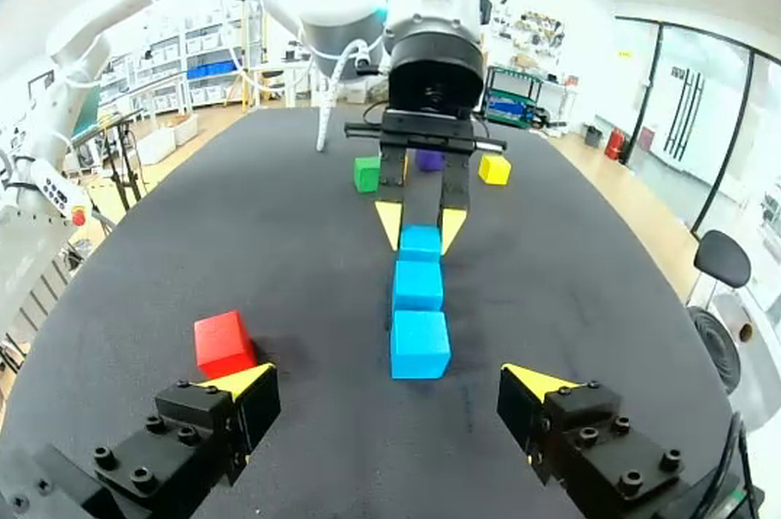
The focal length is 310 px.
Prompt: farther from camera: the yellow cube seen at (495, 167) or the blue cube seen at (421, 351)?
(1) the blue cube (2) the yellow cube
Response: 2

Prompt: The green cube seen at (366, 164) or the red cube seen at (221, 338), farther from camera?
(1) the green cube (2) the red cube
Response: 1

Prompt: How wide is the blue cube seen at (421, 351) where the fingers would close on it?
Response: 3.1 cm

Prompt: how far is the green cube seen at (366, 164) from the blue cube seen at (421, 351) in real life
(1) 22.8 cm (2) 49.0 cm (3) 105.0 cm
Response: 1

